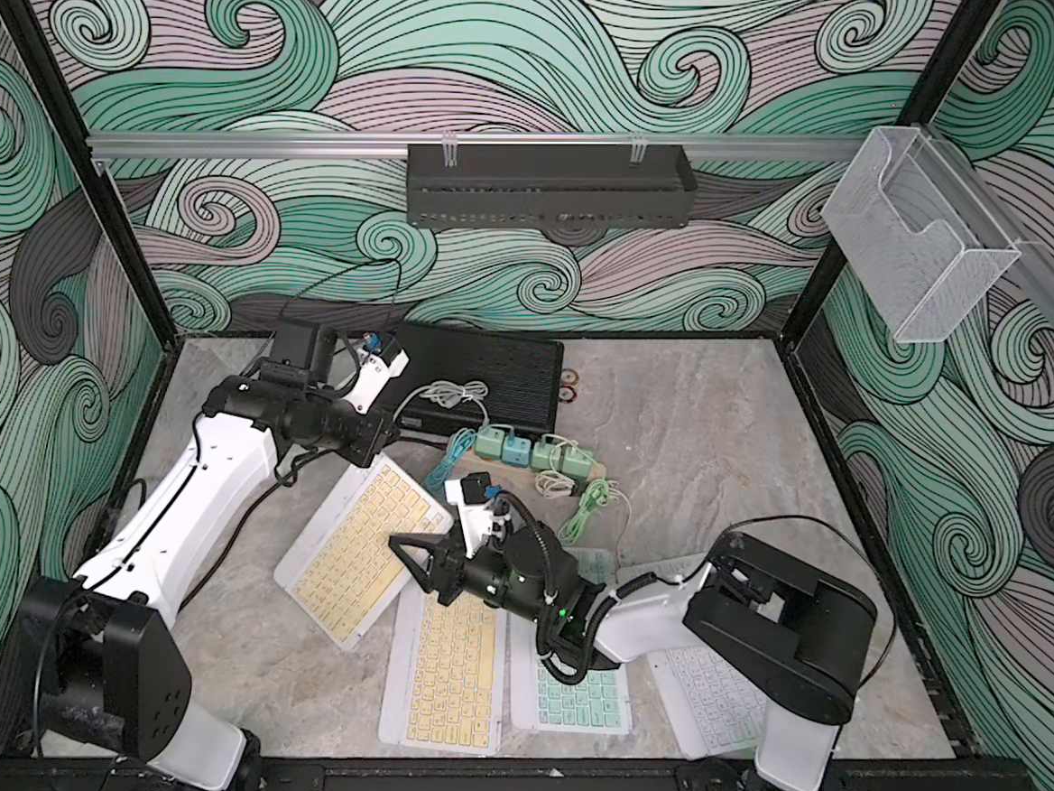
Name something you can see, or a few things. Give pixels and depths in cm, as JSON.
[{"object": "black base rail", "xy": [15, 790], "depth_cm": 77.0}]
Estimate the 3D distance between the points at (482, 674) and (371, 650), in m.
0.149
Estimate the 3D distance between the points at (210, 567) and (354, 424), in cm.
38.7
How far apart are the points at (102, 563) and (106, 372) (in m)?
0.711
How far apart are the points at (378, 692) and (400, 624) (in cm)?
8.8
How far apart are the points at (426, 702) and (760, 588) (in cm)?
46.1
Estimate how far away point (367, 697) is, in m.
0.830
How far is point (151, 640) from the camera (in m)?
0.423
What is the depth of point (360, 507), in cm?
83.4
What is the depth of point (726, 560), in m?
0.526
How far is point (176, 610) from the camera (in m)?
0.470
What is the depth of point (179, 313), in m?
1.245
